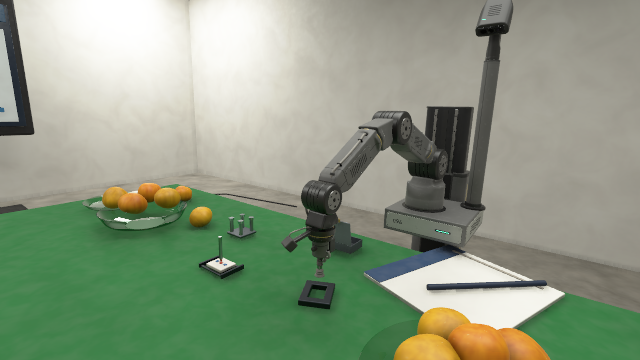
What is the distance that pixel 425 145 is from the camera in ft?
3.502

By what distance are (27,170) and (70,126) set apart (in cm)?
78.2

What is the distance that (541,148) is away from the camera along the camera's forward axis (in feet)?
9.564

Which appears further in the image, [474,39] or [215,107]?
[215,107]

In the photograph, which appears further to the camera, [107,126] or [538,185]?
[107,126]

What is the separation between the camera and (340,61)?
4016 mm

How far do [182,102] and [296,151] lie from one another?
2654 millimetres

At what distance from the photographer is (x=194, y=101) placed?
6.001 metres

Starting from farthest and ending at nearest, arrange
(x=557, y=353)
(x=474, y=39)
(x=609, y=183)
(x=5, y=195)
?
(x=5, y=195)
(x=474, y=39)
(x=609, y=183)
(x=557, y=353)

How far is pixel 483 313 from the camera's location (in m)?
0.754

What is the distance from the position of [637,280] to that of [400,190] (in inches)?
83.56

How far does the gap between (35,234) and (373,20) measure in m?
3.640

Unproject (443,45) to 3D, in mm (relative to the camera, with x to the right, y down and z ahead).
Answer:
(1273, -1386, 3274)

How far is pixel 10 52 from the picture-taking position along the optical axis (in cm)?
331.5

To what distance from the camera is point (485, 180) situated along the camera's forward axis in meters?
3.234

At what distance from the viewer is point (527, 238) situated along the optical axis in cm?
309.2

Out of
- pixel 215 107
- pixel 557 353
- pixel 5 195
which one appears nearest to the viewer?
pixel 557 353

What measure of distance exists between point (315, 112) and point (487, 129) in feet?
11.064

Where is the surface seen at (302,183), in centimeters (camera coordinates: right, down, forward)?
(-25.9, 5.2, 470.8)

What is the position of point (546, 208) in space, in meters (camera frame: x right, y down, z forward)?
(2.112, 0.266, 2.963)

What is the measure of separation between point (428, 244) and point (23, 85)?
14.543 ft

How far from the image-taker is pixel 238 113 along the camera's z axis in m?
5.314

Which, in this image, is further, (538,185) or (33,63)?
(33,63)
